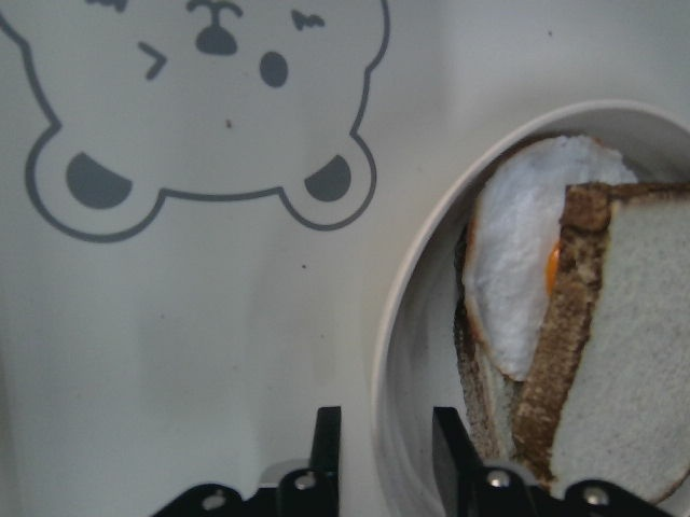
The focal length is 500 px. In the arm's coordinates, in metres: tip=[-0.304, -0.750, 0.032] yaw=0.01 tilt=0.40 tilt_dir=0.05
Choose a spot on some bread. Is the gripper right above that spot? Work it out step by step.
Bread: at (602, 411)
Spot straight below the gripper: (349, 405)
Offset right in the image ≈ 0.080 m
Offset up in the image ≈ 0.000 m
Image right, in the arm's axes = (cos(yaw), sin(yaw)) = (cos(0.01), sin(0.01)) = (1.000, 0.010)
Image up, in the arm's axes = (-sin(yaw), cos(yaw)) = (-0.010, 1.000)
Move = offset right * image right + offset up * image up = 0.080 * (1.000, 0.010) + 0.000 * (-0.010, 1.000) = (0.080, 0.001) m
Target = tip + move = (-0.304, -0.750) + (0.080, 0.001) = (-0.224, -0.749) m
Distance to move = sqrt(0.080^2 + 0.001^2) = 0.080 m
Lined up (within 0.02 m)? 0.080 >= 0.02, so no
